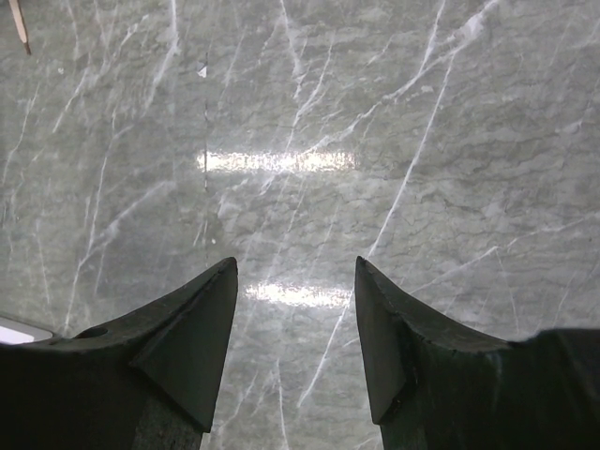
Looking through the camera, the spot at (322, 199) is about 320 millimeters away.
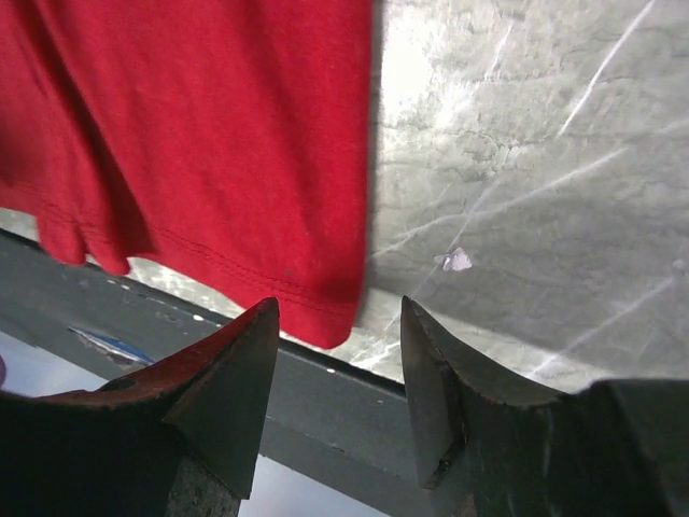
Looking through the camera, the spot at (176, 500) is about 70 millimeters away.
